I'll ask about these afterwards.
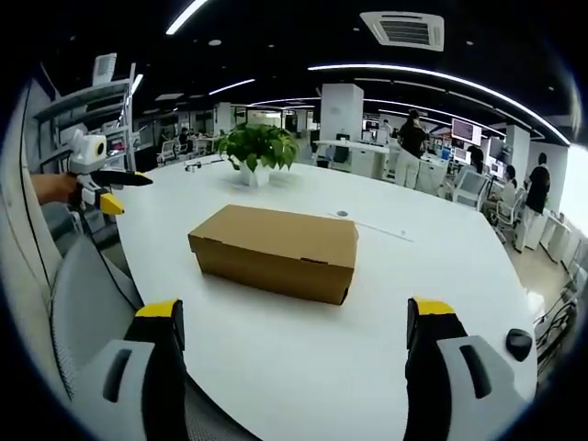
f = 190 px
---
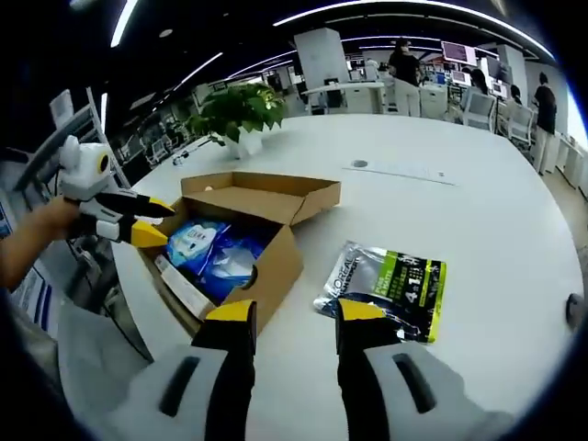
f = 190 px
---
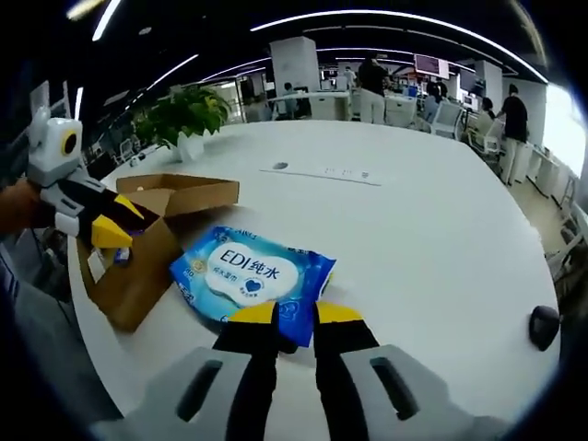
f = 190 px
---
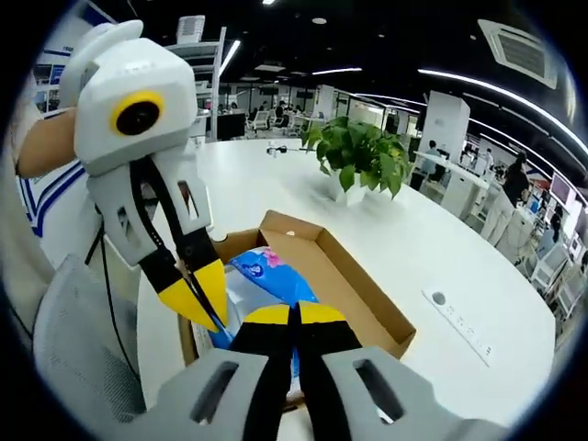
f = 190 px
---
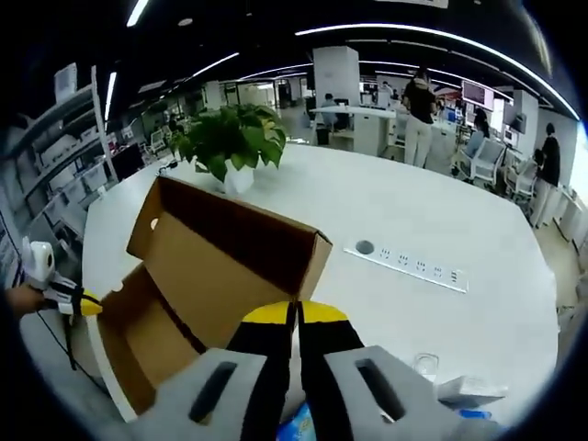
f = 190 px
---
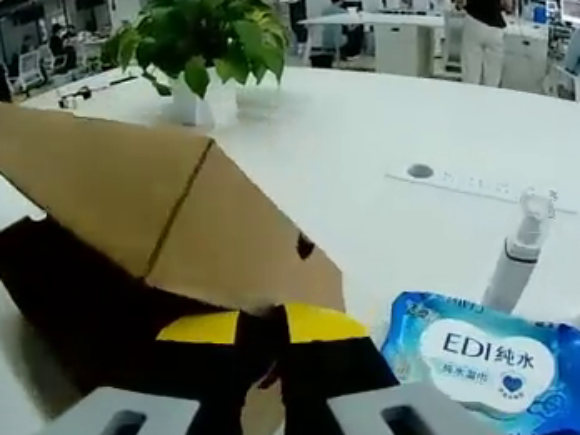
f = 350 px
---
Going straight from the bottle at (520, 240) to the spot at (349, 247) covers 19 centimeters.
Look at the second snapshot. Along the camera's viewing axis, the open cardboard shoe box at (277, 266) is 21 centimeters out.
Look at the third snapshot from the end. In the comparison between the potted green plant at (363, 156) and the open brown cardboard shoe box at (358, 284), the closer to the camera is the open brown cardboard shoe box.
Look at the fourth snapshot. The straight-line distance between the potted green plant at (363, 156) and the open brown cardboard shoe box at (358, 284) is 37 centimeters.
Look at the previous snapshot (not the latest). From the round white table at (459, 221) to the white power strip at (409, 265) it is 27 centimeters.
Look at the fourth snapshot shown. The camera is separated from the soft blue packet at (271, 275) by 15 centimeters.
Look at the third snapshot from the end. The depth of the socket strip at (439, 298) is 33 centimeters.
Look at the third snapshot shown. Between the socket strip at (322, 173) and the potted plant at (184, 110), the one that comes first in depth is the socket strip.
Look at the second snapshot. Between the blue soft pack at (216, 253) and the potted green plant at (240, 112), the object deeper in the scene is the potted green plant.
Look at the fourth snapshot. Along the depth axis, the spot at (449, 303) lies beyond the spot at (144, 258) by 22 centimeters.
